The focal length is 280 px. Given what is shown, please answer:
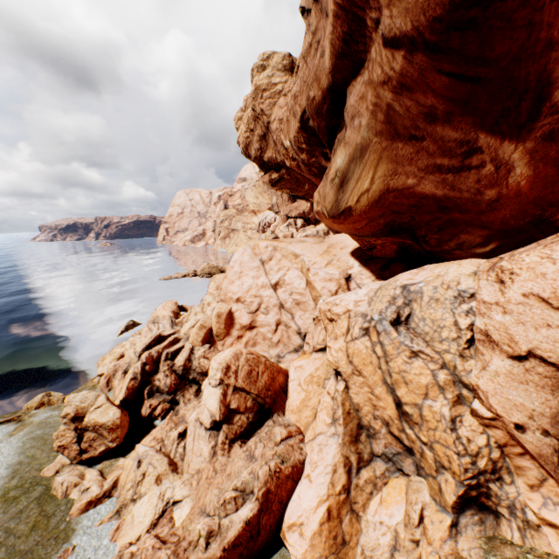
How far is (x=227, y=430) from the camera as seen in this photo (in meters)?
11.9

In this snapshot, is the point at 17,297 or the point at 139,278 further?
the point at 139,278

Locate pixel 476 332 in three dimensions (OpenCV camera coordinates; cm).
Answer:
(575, 154, 816)

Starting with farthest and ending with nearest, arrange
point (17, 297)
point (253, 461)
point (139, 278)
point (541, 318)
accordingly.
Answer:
point (139, 278) > point (17, 297) > point (253, 461) > point (541, 318)

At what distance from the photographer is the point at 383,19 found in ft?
22.5

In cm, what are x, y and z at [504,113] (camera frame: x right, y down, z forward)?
(539, -399, 670)

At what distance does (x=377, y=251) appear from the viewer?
1413 centimetres

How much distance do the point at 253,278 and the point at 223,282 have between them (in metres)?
2.26

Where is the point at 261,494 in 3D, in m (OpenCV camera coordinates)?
(-0.65, 7.82, 10.16)

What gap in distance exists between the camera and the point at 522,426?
712 centimetres

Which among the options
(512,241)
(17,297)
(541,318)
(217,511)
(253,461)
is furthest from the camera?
(17,297)

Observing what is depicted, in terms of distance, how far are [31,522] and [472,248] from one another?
773 inches

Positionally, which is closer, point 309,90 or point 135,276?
point 309,90

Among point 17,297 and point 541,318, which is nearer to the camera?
point 541,318

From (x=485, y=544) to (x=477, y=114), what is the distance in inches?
468

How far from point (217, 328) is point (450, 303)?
13642mm

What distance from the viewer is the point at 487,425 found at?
795 centimetres

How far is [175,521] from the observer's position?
419 inches

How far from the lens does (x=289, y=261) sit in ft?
56.2

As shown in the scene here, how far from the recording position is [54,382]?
2284cm

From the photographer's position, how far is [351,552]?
9.59m

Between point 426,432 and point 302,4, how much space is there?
19.8 metres

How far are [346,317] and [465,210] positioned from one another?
574 centimetres
